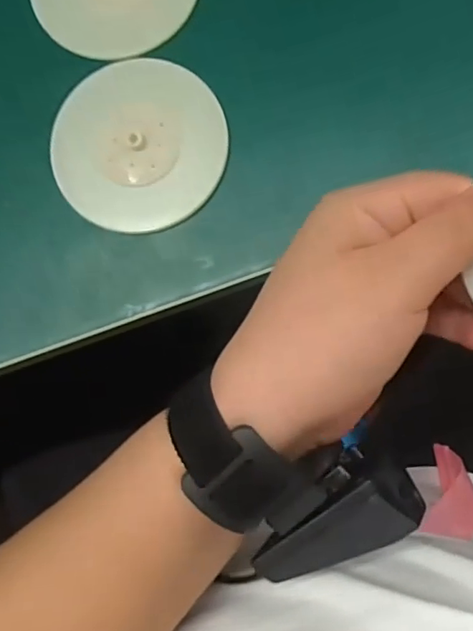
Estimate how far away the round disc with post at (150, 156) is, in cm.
27.4
